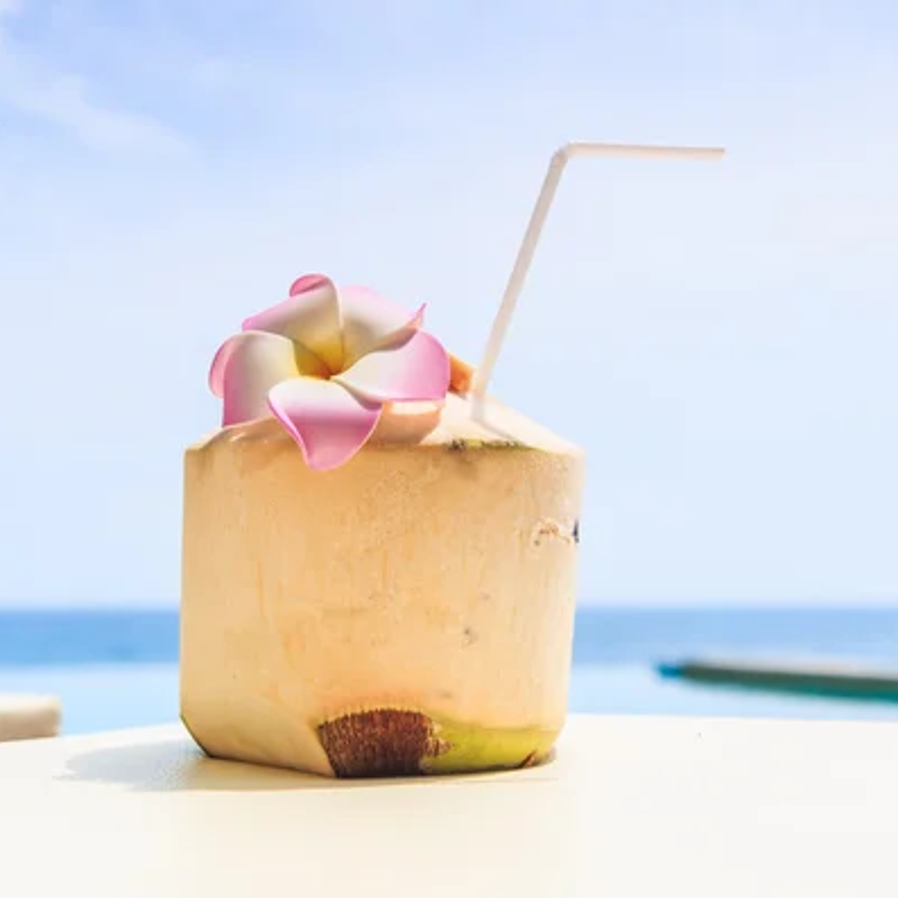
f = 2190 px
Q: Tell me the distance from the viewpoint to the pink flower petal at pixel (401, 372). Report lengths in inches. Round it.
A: 27 inches
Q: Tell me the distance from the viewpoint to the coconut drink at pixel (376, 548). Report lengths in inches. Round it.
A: 27 inches
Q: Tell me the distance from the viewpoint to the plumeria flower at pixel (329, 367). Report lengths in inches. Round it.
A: 28 inches
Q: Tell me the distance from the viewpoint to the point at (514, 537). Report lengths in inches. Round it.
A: 28 inches
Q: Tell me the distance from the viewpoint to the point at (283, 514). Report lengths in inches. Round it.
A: 27 inches
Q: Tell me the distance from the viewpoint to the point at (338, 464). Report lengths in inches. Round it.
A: 27 inches
